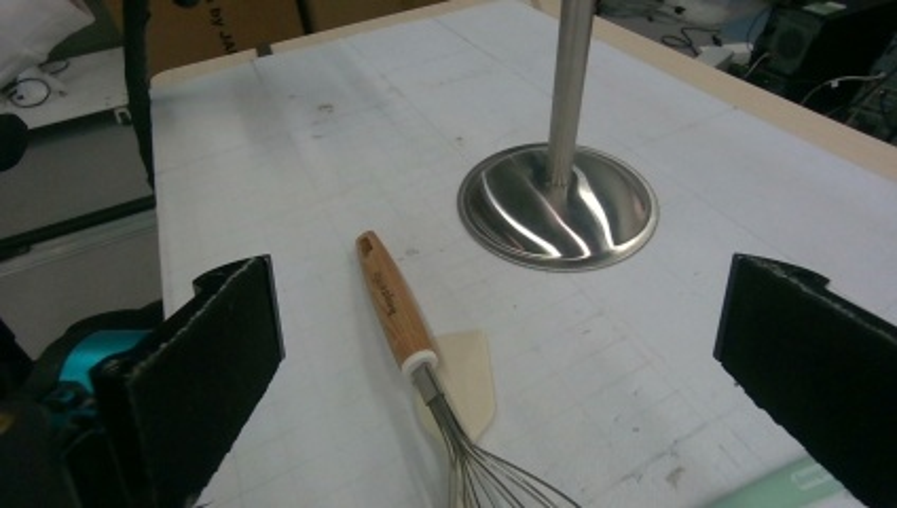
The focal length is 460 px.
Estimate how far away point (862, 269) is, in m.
0.28
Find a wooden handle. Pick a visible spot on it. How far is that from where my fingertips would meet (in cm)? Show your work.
Where the fingertips would meet: at (484, 280), depth ~ 11.2 cm
Wooden handle: at (400, 316), depth ~ 25.1 cm
Forward = object depth - fingertip depth = 25.1 - 11.2 = 13.9 cm
Right of the fingertips ~ -3.5 cm
Down from the fingertips ~ 2.8 cm
Distance = sqrt(forward**2 + right**2 + down**2) = sqrt(13.9**2 + (-3.5)**2 + 2.8**2) = 14.6 cm
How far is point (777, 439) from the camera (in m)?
0.22
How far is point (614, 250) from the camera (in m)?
0.30
